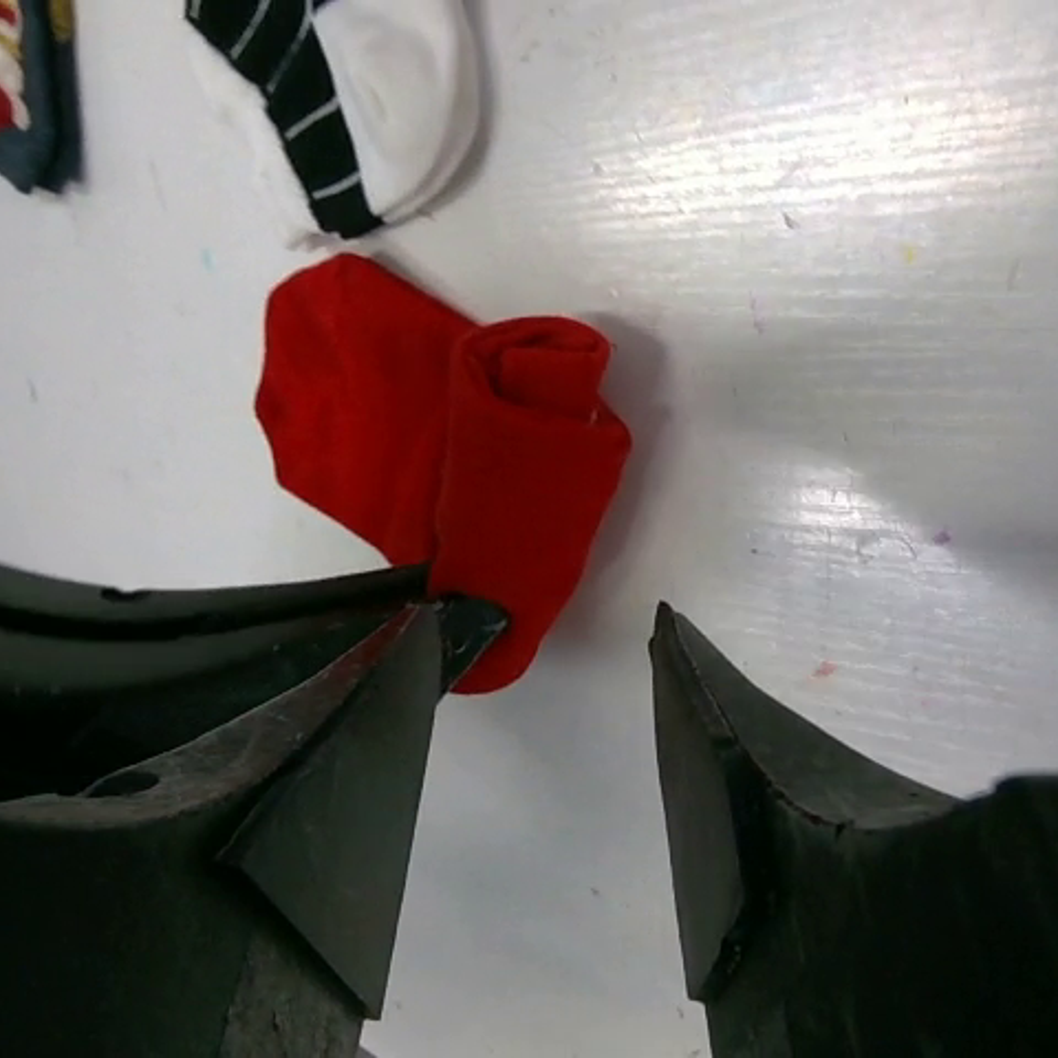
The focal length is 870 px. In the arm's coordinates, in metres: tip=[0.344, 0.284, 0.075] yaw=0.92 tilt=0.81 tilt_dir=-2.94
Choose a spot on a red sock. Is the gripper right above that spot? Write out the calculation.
Red sock: at (459, 441)
Spot straight below the gripper: (726, 524)
Error right in the image ≈ -0.045 m
Error up in the image ≈ 0.020 m
Image right, in the arm's axes = (cos(yaw), sin(yaw)) = (cos(0.92), sin(0.92)) = (0.606, 0.796)
Image up, in the arm's axes = (-sin(yaw), cos(yaw)) = (-0.796, 0.606)
Move = error right * image right + error up * image up = -0.045 * (0.606, 0.796) + 0.020 * (-0.796, 0.606) = (-0.043, -0.024) m
Goal = tip + move = (0.344, 0.284) + (-0.043, -0.024) = (0.301, 0.260) m
Length of the move = sqrt((-0.043)^2 + (-0.024)^2) = 0.049 m
Lined up (within 0.02 m)? 0.049 >= 0.02, so no
